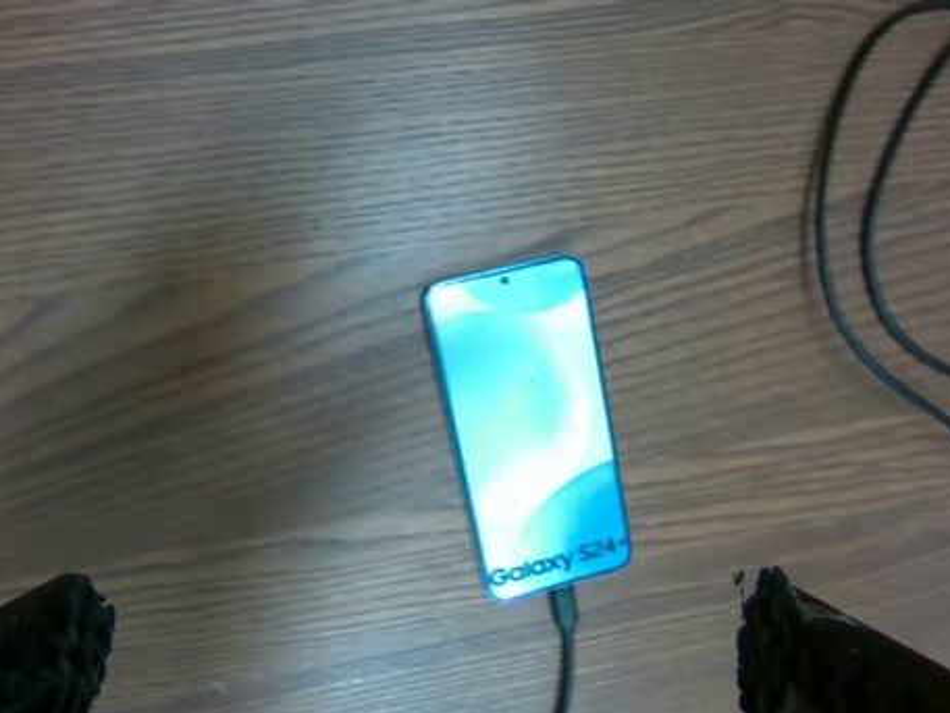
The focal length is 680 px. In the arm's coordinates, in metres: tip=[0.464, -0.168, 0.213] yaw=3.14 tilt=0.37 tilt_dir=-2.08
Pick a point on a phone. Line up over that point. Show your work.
Phone: at (510, 329)
Where the gripper would land: (340, 385)
Gap right in the picture ≈ 0.076 m
Gap up in the picture ≈ 0.026 m
Picture right, in the arm's axes = (cos(yaw), sin(yaw)) = (cos(3.14), sin(3.14)) = (-1.000, 0.002)
Picture up, in the arm's axes = (-sin(yaw), cos(yaw)) = (-0.002, -1.000)
Move = gap right · picture right + gap up · picture up = 0.076 · (-1.000, 0.002) + 0.026 · (-0.002, -1.000) = (-0.076, -0.026) m
Target = tip + move = (0.464, -0.168) + (-0.076, -0.026) = (0.388, -0.194) m
Length of the move = √((-0.076)² + (-0.026)²) = 0.080 m
Lined up before moving (within 0.02 m)? 0.080 ≥ 0.02, so no
